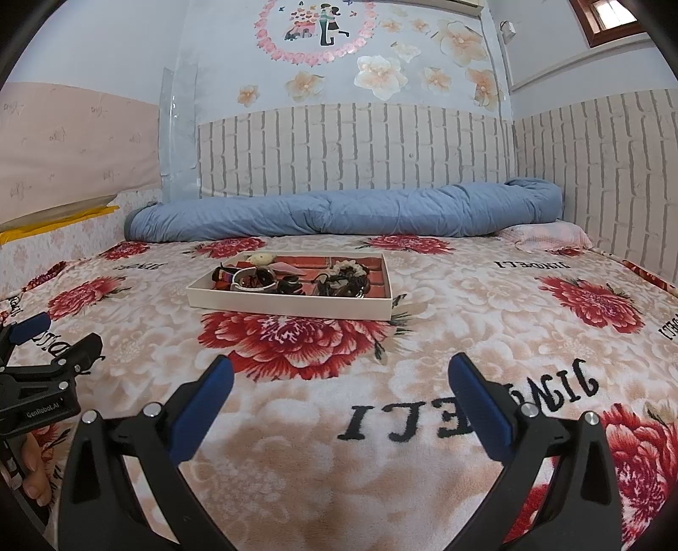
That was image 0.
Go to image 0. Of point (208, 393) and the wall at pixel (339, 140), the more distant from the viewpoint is the wall at pixel (339, 140).
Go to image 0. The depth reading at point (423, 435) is 17.2 centimeters.
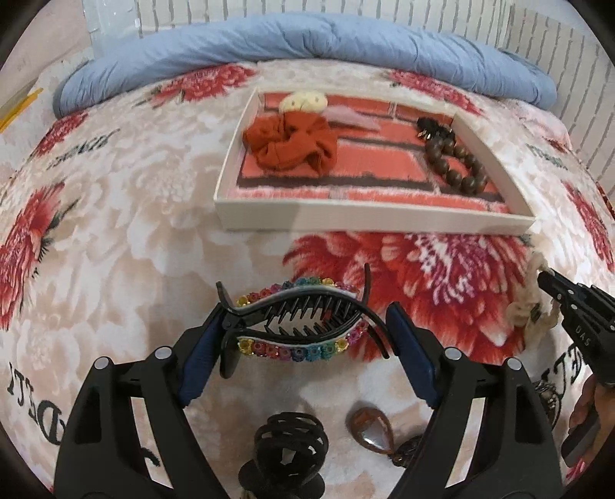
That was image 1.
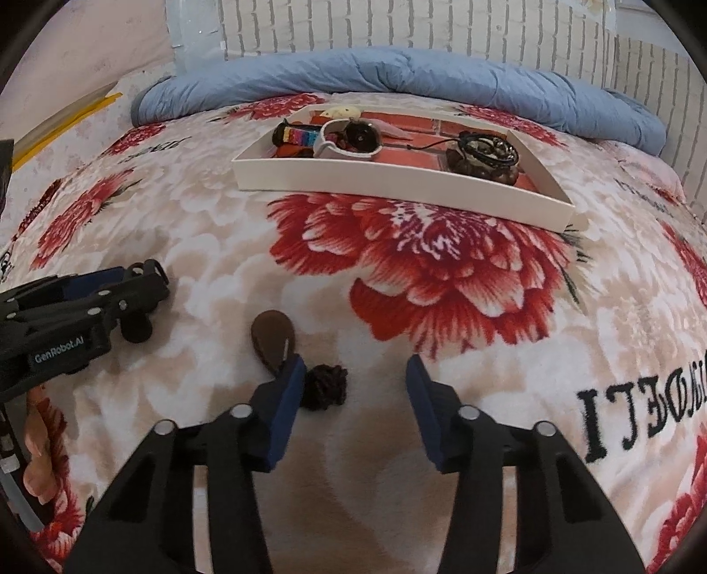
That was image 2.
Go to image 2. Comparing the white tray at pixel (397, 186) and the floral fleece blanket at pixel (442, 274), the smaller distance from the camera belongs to the floral fleece blanket.
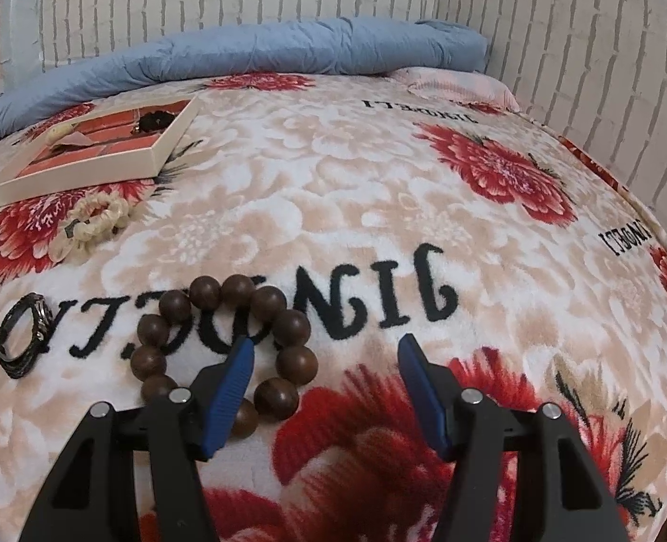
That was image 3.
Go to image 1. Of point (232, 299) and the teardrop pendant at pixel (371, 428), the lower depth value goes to the teardrop pendant at pixel (371, 428).
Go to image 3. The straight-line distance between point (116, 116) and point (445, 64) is 87.7 centimeters.
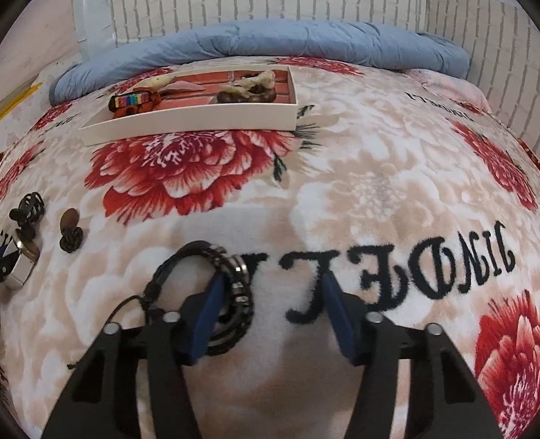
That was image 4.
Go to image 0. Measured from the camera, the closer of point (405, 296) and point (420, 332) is point (420, 332).
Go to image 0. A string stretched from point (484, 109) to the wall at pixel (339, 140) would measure 86.5 centimeters.
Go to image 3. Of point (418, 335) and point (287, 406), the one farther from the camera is point (418, 335).
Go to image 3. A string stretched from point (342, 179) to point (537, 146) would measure 57.5 centimeters.
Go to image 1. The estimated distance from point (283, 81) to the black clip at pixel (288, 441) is 50.7 centimeters.
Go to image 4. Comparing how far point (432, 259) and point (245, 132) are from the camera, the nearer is point (432, 259).
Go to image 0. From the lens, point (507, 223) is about 82.3 centimeters away.
